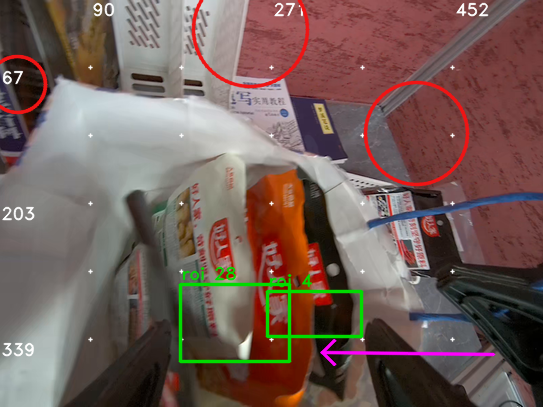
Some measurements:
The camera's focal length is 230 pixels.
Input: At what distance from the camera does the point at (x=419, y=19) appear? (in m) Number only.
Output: 0.531
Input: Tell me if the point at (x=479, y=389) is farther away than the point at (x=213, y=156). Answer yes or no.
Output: yes
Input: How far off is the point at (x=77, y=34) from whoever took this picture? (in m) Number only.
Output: 0.235
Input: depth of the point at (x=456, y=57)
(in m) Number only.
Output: 0.638
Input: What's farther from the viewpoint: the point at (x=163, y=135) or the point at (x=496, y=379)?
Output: point at (x=496, y=379)
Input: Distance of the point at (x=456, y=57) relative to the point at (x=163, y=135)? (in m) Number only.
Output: 0.823
